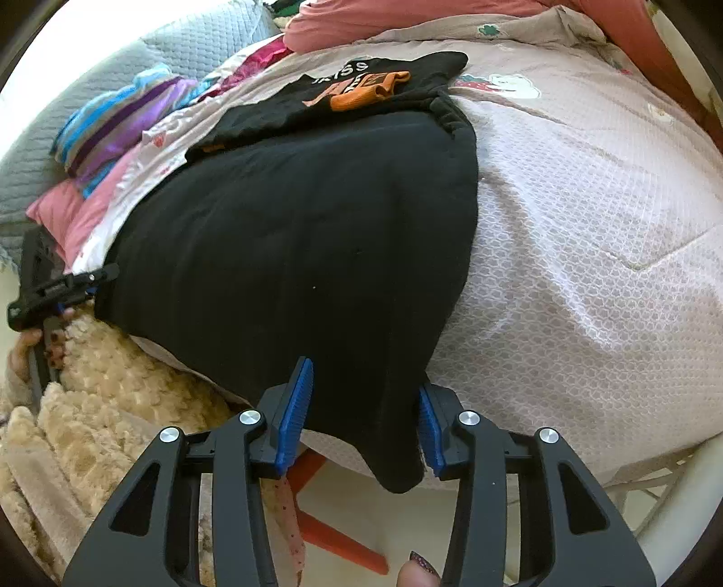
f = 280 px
Of the two, the point at (329, 233) and the point at (146, 439), the one nearest the camera is the point at (329, 233).
From where the picture was taken, the point at (338, 305) is about 120 millimeters away.
The distance from the camera to the point at (282, 258) is 139 millimeters.
The distance from the camera to the point at (373, 225) is 125 millimeters.
